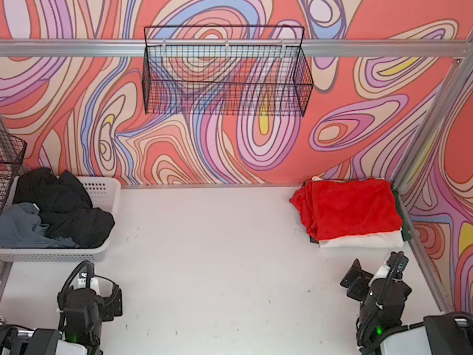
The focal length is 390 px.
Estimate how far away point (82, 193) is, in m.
1.133
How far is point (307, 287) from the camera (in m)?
1.004
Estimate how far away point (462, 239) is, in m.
0.999
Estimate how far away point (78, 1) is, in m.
0.874
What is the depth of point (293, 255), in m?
1.087
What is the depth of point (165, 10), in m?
0.896
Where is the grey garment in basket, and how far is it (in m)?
(20, 226), 1.014 m
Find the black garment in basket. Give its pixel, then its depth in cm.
(64, 204), 106.8 cm
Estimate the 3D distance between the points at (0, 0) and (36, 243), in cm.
56.7
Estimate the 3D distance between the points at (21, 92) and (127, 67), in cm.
29.7
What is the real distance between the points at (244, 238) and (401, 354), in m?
0.535
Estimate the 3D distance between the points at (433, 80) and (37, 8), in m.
1.004
